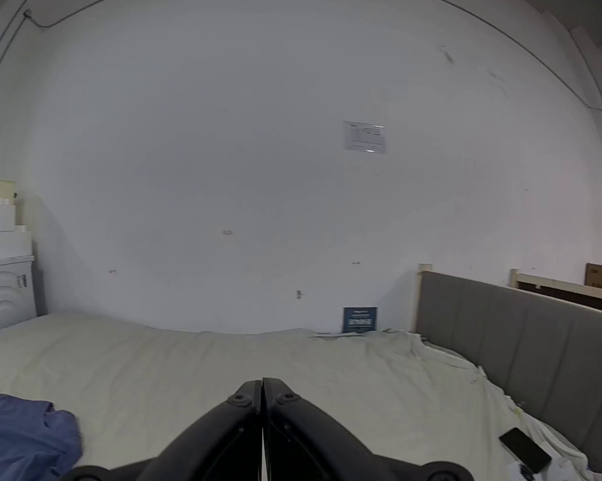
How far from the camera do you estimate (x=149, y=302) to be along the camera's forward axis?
1095mm

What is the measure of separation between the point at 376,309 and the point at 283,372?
67.0 cm

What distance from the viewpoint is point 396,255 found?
4.054 ft

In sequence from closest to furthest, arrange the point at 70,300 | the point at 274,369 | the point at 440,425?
1. the point at 440,425
2. the point at 274,369
3. the point at 70,300

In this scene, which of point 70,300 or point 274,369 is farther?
point 70,300

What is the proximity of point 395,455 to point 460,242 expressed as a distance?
124.0 cm

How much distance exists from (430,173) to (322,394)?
122.7 cm

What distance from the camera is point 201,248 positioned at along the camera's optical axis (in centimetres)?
113.4

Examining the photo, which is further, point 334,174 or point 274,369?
point 334,174

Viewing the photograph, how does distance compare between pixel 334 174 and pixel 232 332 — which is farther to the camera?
pixel 334 174

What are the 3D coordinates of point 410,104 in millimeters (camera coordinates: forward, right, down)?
(1269, 653, -796)

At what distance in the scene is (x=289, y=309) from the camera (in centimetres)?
117.0

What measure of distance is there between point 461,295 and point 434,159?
31.87 inches

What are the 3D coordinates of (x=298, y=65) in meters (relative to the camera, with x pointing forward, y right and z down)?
(1.206, 0.017, -0.980)

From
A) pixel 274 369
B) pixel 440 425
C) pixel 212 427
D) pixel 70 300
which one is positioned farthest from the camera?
pixel 70 300

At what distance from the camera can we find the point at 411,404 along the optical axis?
527 mm

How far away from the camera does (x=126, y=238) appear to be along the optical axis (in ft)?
3.585

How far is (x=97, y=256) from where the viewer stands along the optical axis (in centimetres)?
106.9

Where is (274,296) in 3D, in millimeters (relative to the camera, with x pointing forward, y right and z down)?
(1165, -125, 264)

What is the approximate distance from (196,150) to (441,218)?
133.3 cm

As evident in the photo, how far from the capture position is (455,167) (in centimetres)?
129.0

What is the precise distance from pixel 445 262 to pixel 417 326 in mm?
424

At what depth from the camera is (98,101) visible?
42.35 inches
